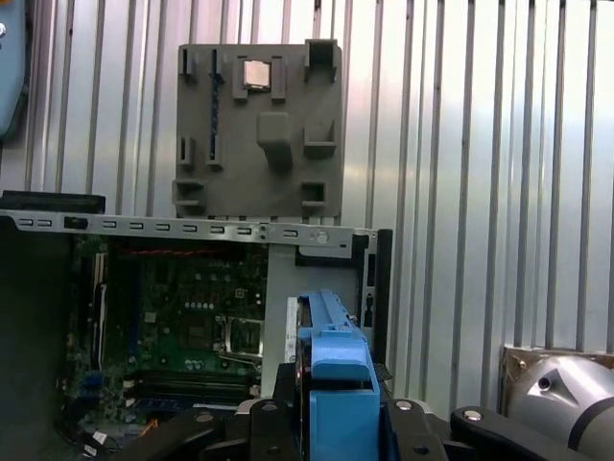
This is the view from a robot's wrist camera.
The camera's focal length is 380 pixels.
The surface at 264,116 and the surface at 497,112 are 326 millimetres apart.
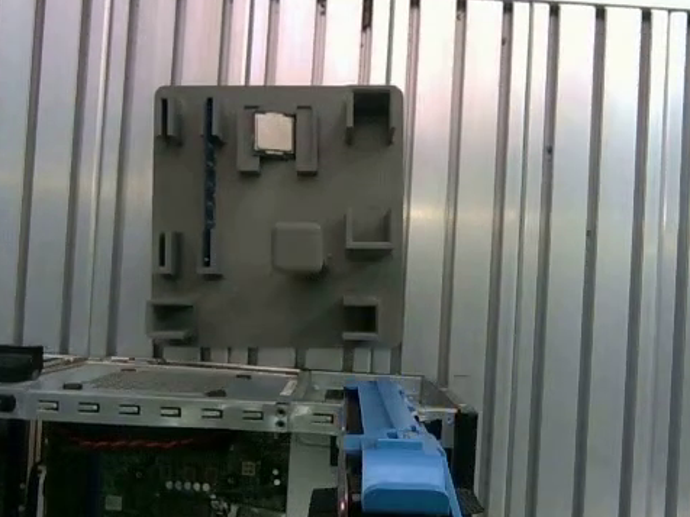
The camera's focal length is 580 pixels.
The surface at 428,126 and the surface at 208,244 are 208 millimetres apart.
